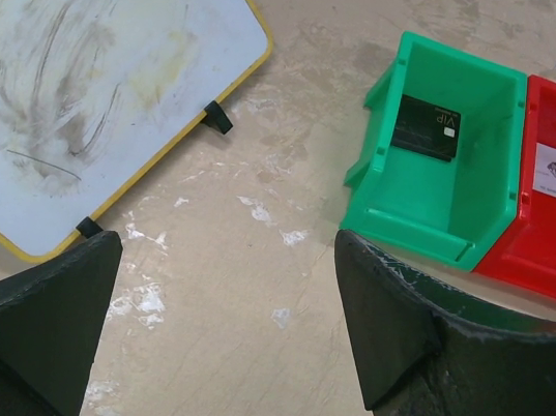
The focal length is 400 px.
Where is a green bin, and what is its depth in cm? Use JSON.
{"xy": [442, 210], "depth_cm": 39.0}
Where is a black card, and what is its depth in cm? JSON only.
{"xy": [426, 127], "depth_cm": 41.2}
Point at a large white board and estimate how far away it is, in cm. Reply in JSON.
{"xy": [74, 41], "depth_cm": 30.6}
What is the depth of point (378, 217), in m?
0.335
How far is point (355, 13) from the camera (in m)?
0.459
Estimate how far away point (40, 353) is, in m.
0.089
